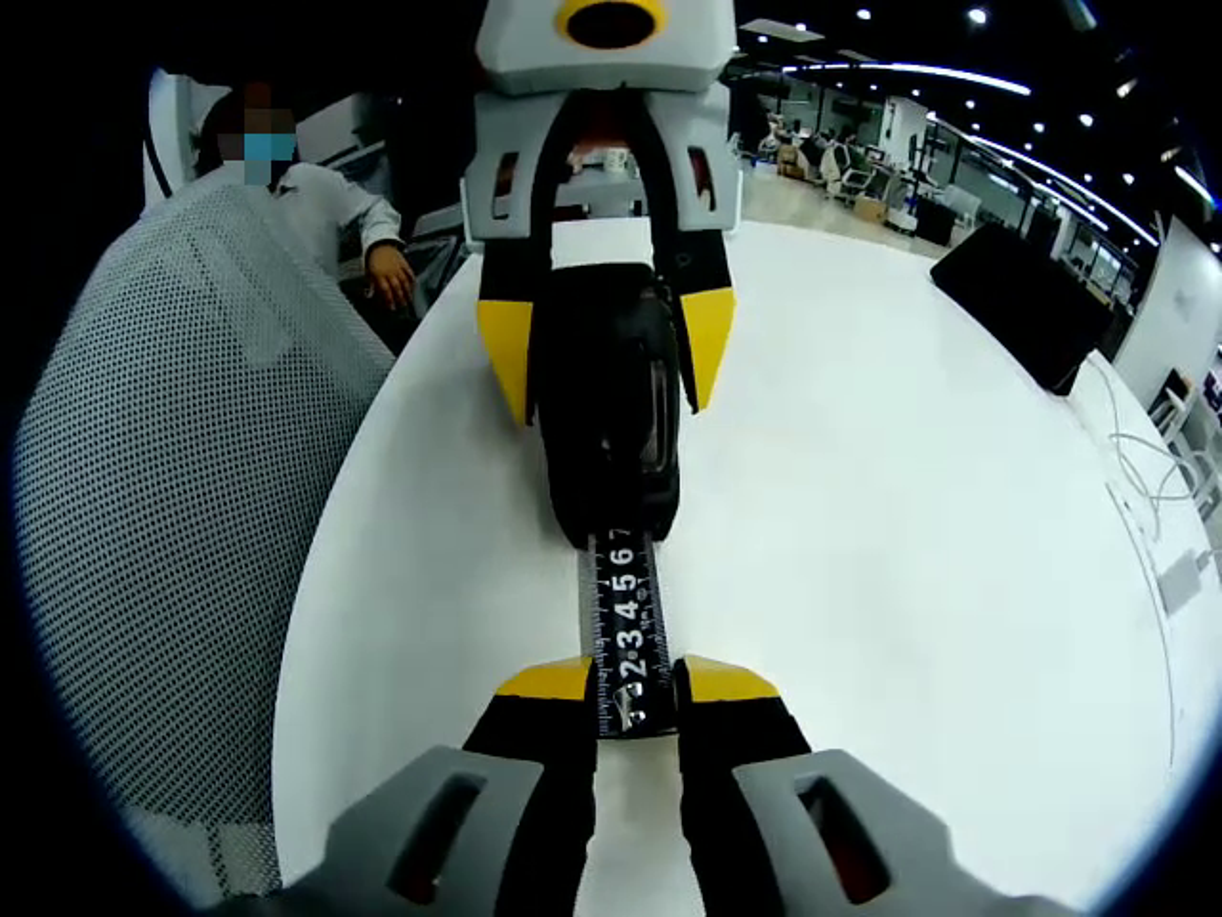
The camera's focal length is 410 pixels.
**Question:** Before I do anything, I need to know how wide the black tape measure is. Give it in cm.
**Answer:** Measured across, the black tape measure comes to 2.2 centimeters.

